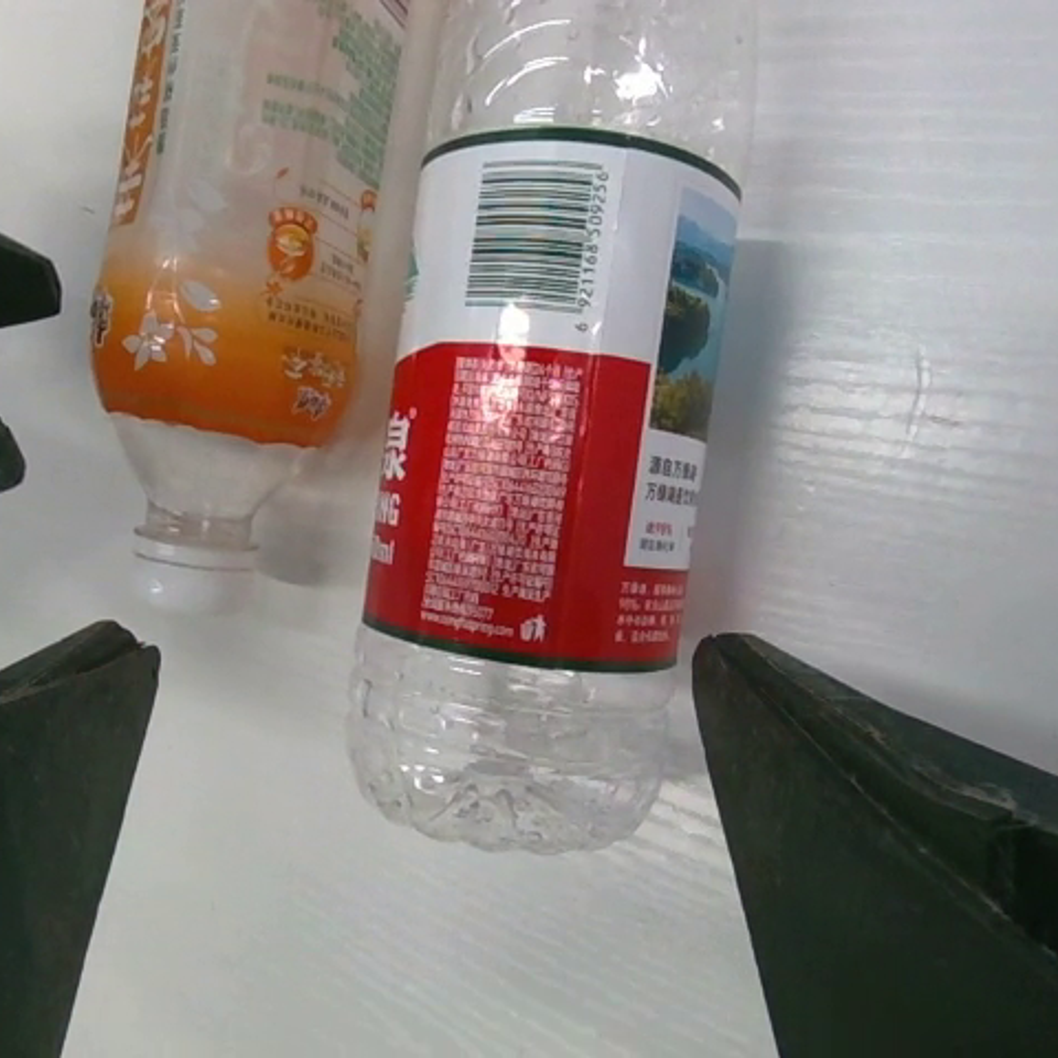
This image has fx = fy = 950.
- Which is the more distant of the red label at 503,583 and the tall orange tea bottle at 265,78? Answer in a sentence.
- That would be the tall orange tea bottle.
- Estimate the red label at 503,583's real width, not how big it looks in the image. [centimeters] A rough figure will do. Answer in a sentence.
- That'd be about 5cm.
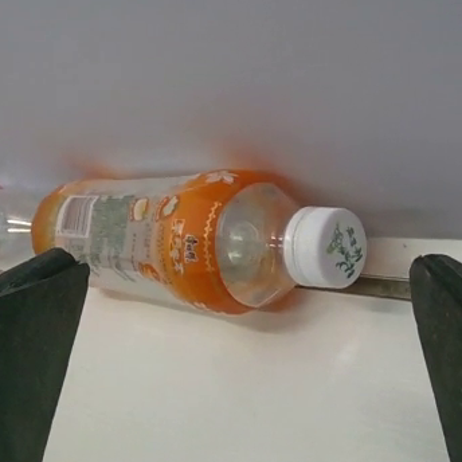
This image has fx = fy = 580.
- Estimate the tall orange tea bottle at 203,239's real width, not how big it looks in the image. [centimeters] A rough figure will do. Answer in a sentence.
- That'd be about 6cm.
